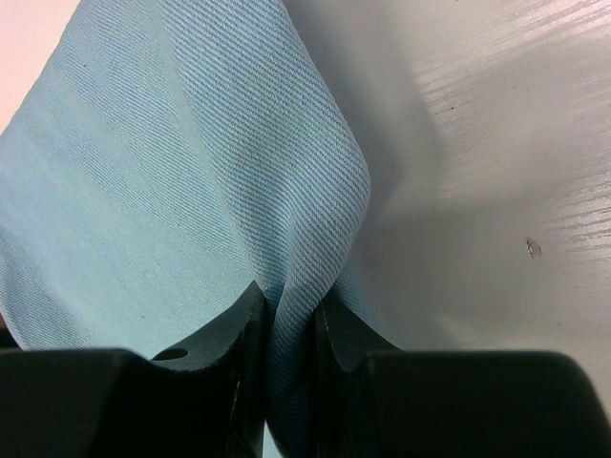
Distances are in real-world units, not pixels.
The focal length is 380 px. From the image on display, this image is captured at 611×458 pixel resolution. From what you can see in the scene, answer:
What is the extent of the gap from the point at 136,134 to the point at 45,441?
0.157 meters

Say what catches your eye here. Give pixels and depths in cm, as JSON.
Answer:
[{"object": "fabric", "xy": [173, 172], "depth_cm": 16.1}]

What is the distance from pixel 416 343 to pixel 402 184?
67mm

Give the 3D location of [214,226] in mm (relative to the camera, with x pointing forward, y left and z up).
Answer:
(158, 39, 2)

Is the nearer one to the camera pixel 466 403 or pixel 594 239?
pixel 466 403

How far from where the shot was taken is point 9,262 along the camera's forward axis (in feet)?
0.801

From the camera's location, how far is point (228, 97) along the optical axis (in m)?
0.116

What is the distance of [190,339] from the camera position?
8.3cm

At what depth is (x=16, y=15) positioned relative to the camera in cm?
22.1

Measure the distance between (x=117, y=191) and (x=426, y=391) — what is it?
18.2 cm

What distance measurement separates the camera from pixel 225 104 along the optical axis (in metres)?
0.116

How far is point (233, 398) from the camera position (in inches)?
2.40

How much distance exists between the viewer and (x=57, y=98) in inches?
7.21

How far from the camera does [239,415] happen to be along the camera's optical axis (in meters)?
0.069

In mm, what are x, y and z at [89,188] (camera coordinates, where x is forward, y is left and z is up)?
(189, 110, 22)

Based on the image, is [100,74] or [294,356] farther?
[100,74]

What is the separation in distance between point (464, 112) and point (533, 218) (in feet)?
0.133

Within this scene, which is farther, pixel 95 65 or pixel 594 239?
pixel 95 65
